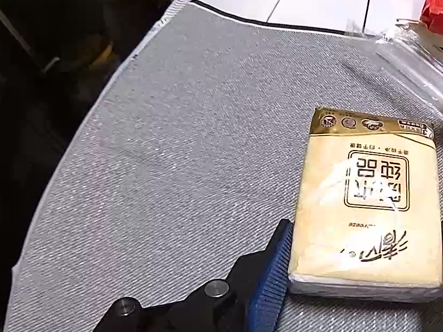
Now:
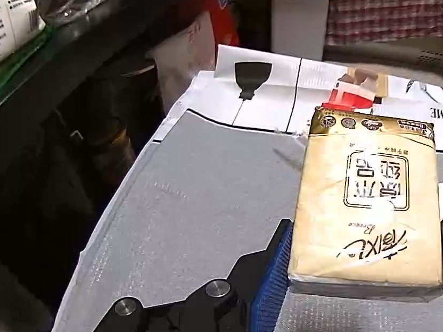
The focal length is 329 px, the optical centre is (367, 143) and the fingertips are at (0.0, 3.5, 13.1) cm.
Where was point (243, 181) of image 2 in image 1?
[271, 114]
